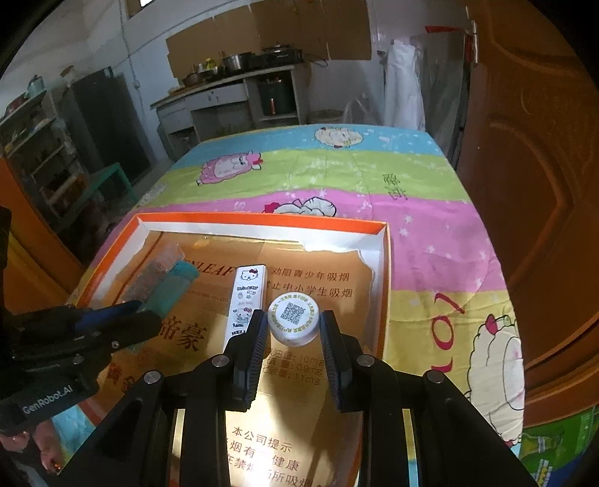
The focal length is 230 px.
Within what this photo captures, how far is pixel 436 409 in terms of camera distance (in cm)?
5.0

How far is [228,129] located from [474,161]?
1.798 m

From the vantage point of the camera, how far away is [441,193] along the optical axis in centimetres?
24.0

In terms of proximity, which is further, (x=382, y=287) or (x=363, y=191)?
(x=363, y=191)

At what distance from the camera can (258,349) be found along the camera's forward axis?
93mm

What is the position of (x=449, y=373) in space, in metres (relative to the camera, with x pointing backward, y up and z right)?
(-0.120, -0.081, 0.107)

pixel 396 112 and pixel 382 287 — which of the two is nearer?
pixel 382 287

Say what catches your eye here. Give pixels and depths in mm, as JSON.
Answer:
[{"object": "QR code", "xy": [293, 318], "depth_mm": 120}]

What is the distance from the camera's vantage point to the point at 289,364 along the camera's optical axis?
141 millimetres

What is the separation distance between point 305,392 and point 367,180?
24.6cm

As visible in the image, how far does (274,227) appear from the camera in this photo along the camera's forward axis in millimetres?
207

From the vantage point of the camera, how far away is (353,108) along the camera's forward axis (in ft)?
3.164

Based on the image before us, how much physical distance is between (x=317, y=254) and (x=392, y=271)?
66 millimetres

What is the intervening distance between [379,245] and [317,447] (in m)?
0.155

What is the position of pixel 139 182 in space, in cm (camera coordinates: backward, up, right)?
(-203.0, 82.0, -171.4)

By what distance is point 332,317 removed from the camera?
112 mm

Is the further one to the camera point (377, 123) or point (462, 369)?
point (377, 123)

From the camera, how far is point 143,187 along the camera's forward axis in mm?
1905
